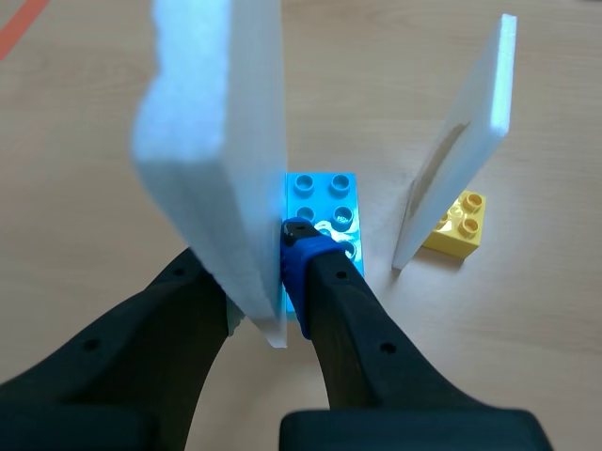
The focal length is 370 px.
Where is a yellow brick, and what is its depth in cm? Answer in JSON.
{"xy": [455, 223], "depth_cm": 19.9}
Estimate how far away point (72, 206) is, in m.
0.23
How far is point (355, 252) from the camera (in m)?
0.15
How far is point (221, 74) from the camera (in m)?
0.04
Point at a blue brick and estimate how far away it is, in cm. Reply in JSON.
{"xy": [323, 209], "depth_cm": 16.3}
